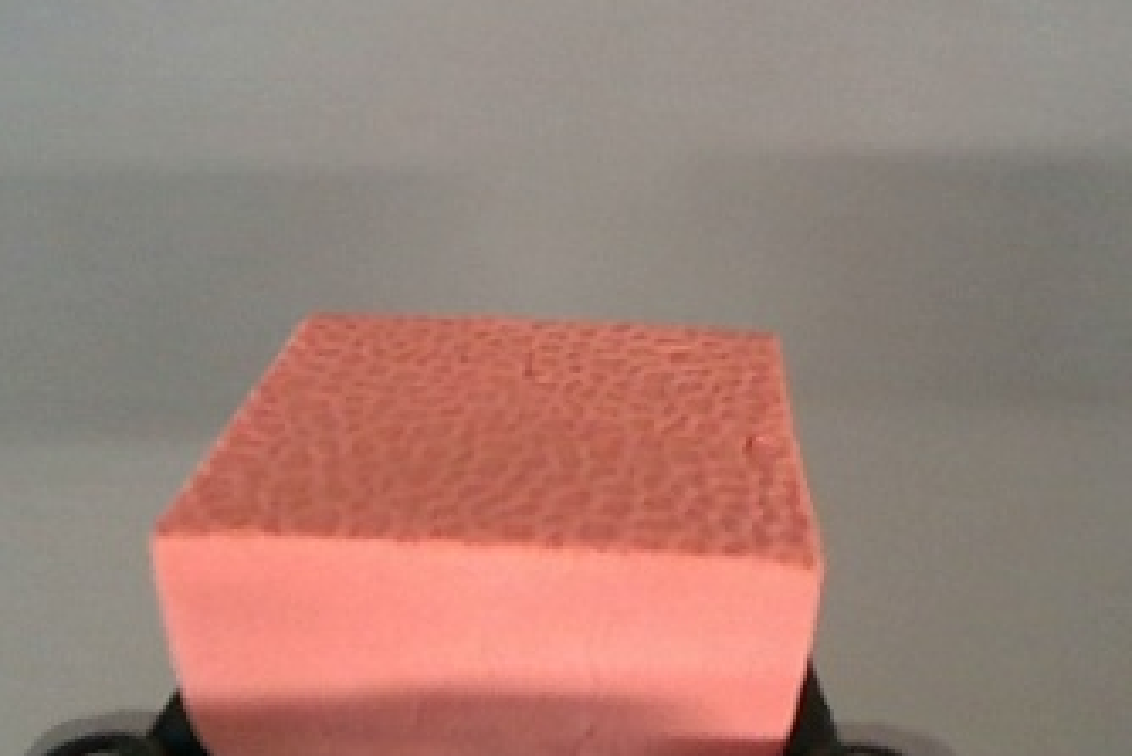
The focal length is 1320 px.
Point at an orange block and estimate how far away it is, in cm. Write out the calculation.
Location: (489, 571)
Endpoints: (174, 659), (804, 659)
Span in the image = 804 - 174 = 630 px
True span: about 5.7 cm
Distance = focal length * true span / span in the image = 1320 * 5.7 / 630 = 11.9 cm
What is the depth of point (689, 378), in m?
0.153
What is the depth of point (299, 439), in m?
0.134
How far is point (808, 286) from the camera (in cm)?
32.4
